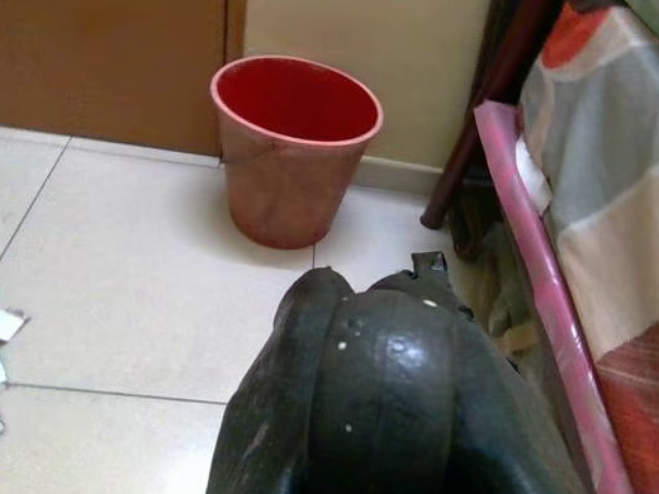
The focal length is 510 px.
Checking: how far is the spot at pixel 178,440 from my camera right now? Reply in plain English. It's about 30.7 inches away.
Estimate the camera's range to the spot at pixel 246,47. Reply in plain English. That's 39.5 inches.
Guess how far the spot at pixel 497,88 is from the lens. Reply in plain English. I'd estimate 35.4 inches.
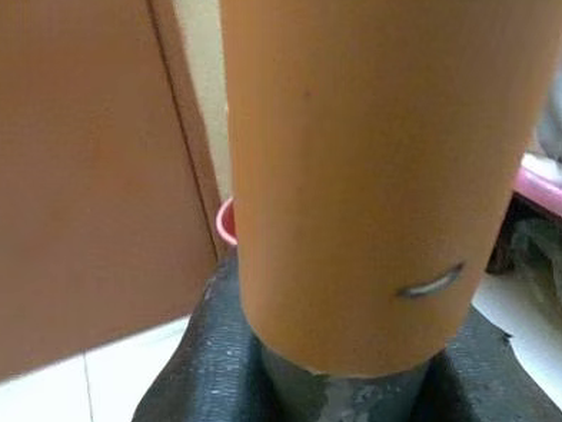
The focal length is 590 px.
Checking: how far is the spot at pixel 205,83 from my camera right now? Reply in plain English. It's about 42.3 inches away.
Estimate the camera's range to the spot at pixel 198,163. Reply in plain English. That's 45.0 inches.
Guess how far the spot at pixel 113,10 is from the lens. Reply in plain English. I'd estimate 38.3 inches.
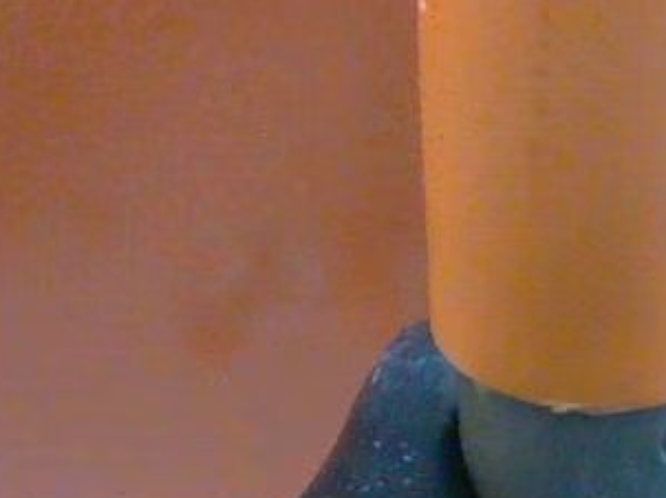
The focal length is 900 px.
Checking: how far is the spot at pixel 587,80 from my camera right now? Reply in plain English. It's about 2.4 inches away.
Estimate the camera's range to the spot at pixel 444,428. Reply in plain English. That's 2.8 inches.
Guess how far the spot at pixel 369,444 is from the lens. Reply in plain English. I'd estimate 2.7 inches.
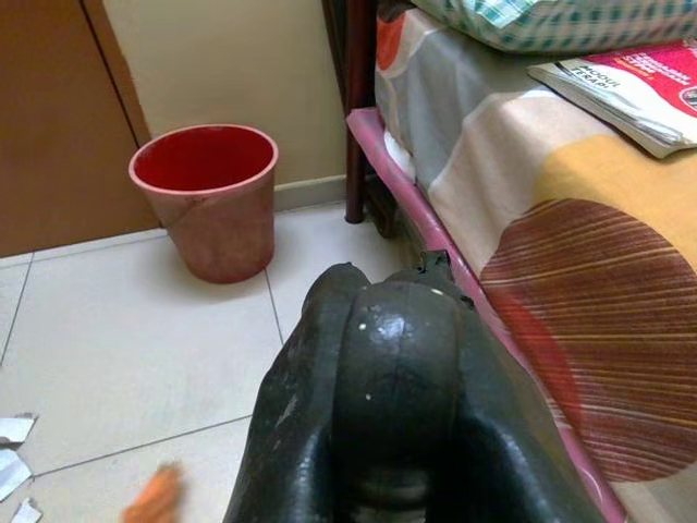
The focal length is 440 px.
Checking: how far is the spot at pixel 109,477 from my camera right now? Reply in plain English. It's about 30.3 inches away.
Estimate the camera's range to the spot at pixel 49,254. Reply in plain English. That's 44.8 inches.
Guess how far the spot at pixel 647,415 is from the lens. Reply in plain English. I'd estimate 14.9 inches.
